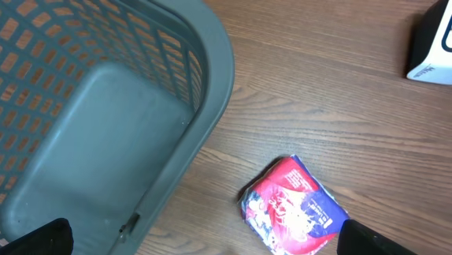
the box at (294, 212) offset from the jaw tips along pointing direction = 8.8 inches.
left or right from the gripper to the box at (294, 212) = Right.
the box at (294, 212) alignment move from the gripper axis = Right: 5.4 inches and down: 7.3 inches.
